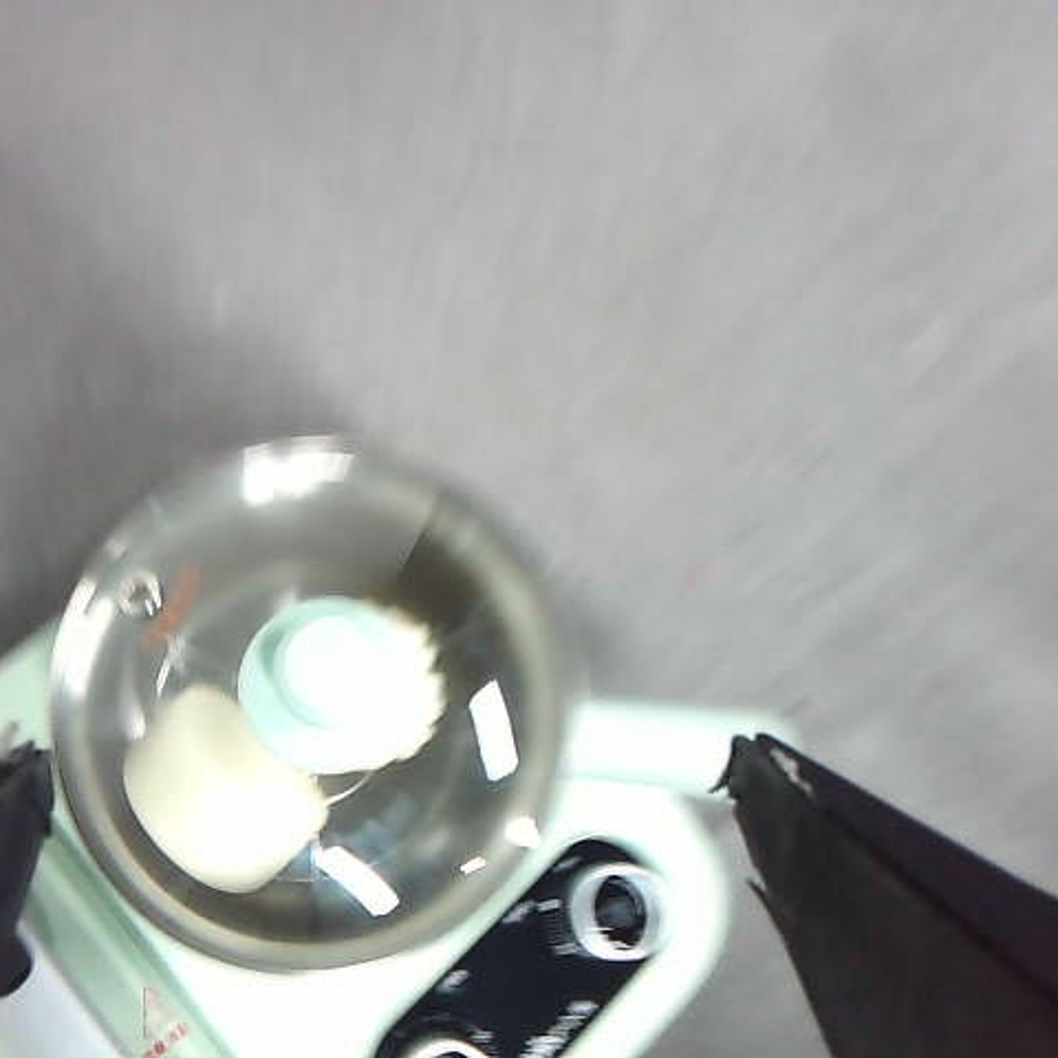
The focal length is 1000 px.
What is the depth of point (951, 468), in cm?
51.5
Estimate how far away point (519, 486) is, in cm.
48.3
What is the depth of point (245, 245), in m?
0.501
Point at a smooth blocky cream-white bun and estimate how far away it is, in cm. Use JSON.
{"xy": [217, 787], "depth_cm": 30.3}
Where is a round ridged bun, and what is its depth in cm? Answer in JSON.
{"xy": [347, 691], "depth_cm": 25.7}
